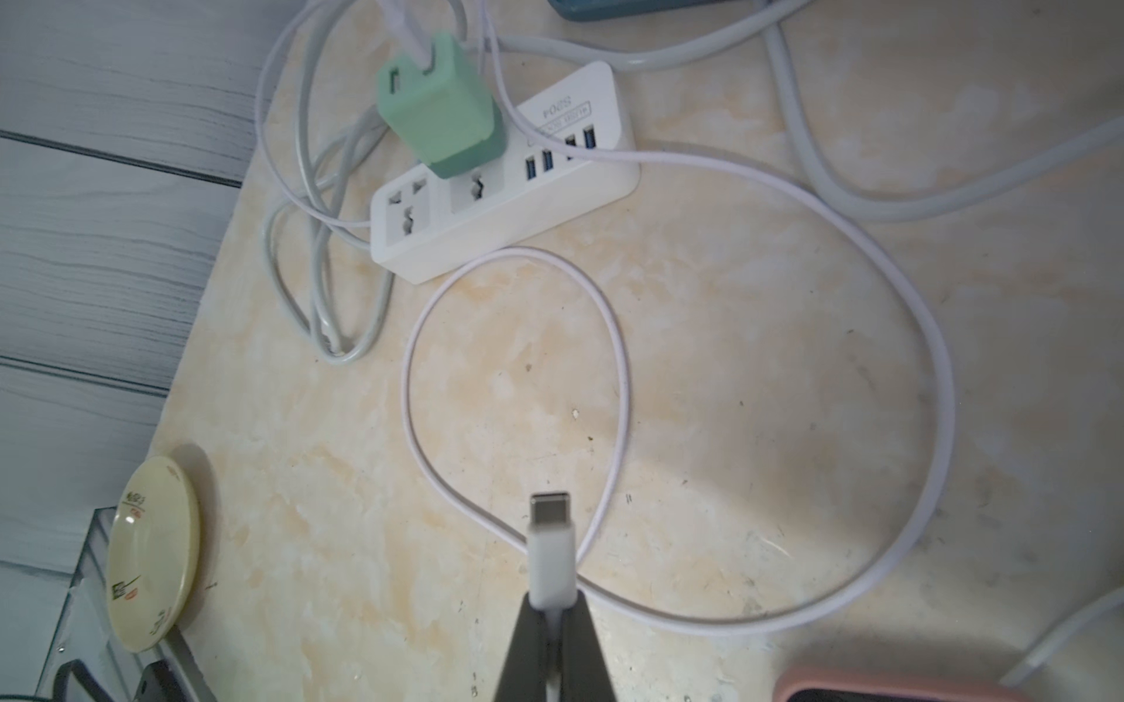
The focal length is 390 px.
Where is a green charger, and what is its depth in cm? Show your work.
Location: (438, 110)
Opposite edges: (399, 136), (485, 84)
Size in pixels = sqrt((485 - 399)**2 + (136 - 84)**2) = 100 px
Real size ~ 4.4 cm
Depth = focal length * real size / size in pixels = 390 * 4.4 / 100 = 17.2 cm
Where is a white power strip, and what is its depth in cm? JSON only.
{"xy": [504, 202], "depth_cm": 19.3}
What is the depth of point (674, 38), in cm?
19.6
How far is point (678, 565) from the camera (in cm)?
16.4
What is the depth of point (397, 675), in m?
0.222
